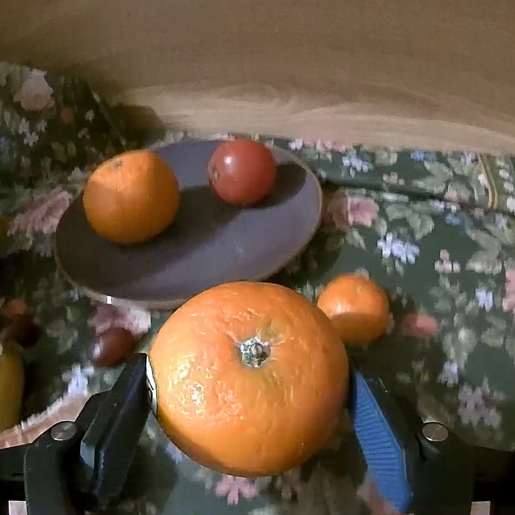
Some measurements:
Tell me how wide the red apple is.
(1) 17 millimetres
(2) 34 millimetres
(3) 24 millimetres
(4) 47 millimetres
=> (4)
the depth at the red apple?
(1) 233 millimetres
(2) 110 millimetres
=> (1)
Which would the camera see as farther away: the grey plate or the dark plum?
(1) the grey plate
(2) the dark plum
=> (1)
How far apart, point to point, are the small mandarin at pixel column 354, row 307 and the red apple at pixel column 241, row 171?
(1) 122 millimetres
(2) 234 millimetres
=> (1)
